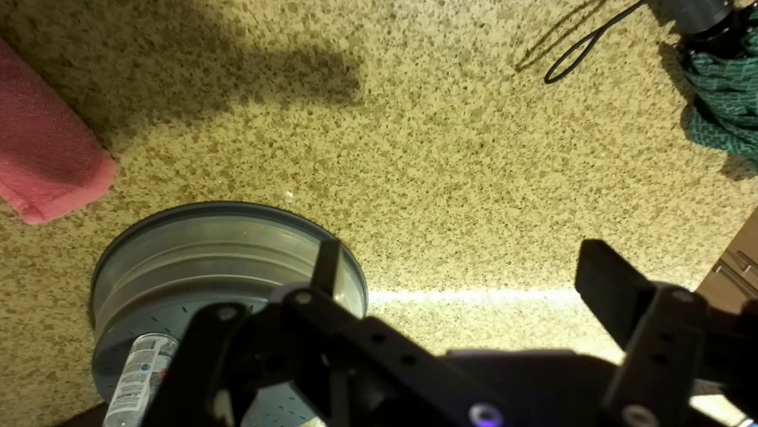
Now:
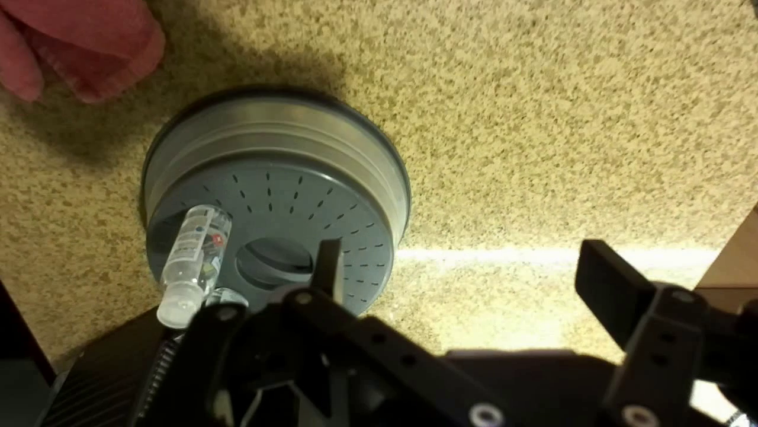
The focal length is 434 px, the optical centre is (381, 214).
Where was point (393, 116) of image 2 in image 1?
[348, 225]
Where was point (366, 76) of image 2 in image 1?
[320, 192]
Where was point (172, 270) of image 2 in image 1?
[114, 420]
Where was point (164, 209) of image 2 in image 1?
[110, 337]
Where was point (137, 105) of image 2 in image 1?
[86, 221]
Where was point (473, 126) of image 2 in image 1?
[427, 231]
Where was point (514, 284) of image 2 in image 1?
hidden
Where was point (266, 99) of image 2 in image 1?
[220, 218]
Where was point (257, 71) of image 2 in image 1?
[211, 190]
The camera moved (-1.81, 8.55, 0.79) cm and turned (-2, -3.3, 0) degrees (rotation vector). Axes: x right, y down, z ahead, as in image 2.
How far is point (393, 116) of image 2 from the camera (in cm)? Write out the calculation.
In image 1: (348, 225)
Lens distortion: small
With the camera's turn undone = (348, 225) rotated by (2, 3.3, 0) degrees = (373, 210)
Shift in y = 210 − 116 = 94 px
Pixels from centre = 210 − 214 = -4 px
Depth = (focal length × move down − pixels from centre × move ahead) / shift = (434 × 8.55 − (-4) × 0.79) / 94 = (3710.7 − (-3.16)) / 94 = 3713.86 / 94 = 39.5 cm
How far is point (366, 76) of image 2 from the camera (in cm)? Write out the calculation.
In image 1: (320, 192)
Lens distortion: small
With the camera's turn undone = (320, 192) rotated by (2, 3.3, 0) degrees = (345, 177)
Shift in y = 177 − 76 = 101 px
Pixels from centre = 177 − 214 = -37 px
Depth = (focal length × move down − pixels from centre × move ahead) / shift = (434 × 8.55 − (-37) × 0.79) / 101 = (3710.7 − (-29.23)) / 101 = 3739.93 / 101 = 37.0 cm
